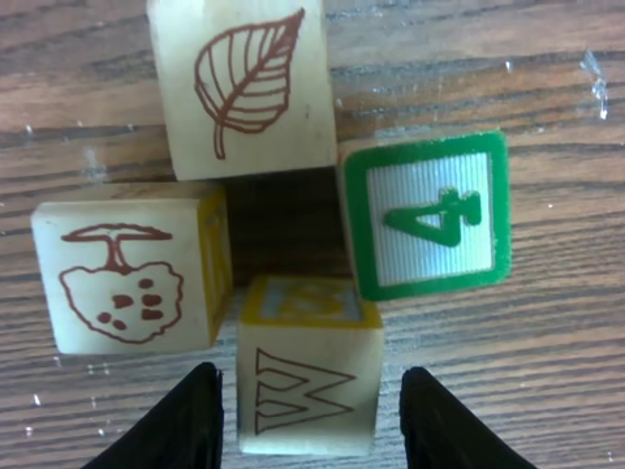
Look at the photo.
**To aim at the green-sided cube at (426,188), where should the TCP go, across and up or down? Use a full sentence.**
Aiming the tool tip at the green-sided cube at (426,188) without moving forward requires 1.9 centimetres to the right and 4.6 centimetres up.

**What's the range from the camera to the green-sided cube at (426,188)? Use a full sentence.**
From the lens, the green-sided cube at (426,188) is about 7.7 centimetres away.

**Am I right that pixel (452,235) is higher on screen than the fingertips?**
Yes.

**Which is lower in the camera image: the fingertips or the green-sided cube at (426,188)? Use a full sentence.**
In the camera image, the fingertips appear lower than the green-sided cube at (426,188).

